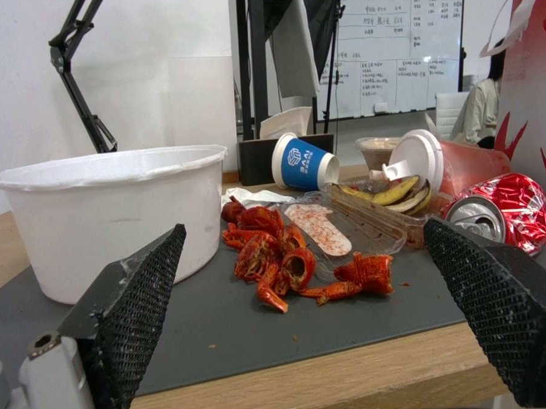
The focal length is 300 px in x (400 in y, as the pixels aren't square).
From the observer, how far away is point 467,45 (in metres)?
2.754

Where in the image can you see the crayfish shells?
[281, 260]

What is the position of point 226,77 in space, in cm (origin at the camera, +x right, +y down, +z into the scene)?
(-11.1, -22.8, 71.6)

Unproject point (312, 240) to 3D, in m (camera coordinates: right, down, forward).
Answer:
(0.045, 0.031, 0.334)

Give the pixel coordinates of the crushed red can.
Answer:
(506, 210)

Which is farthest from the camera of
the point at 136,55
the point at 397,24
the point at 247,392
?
the point at 397,24

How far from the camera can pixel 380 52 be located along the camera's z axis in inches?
104.36

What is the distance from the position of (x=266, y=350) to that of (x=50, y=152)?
79.5 cm

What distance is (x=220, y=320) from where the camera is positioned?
0.230 m

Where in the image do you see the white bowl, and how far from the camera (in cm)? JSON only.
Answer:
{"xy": [110, 209], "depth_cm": 22.9}

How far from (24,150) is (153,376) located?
79.0 centimetres

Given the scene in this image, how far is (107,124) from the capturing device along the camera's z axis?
74.4 cm

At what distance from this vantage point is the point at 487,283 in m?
0.088

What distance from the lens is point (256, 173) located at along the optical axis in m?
0.713

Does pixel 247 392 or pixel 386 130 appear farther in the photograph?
pixel 386 130

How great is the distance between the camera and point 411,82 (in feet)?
9.143

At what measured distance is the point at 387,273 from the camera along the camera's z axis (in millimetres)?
234

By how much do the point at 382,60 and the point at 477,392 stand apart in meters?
2.868

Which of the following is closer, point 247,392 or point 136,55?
point 247,392

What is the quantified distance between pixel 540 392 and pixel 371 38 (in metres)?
2.886
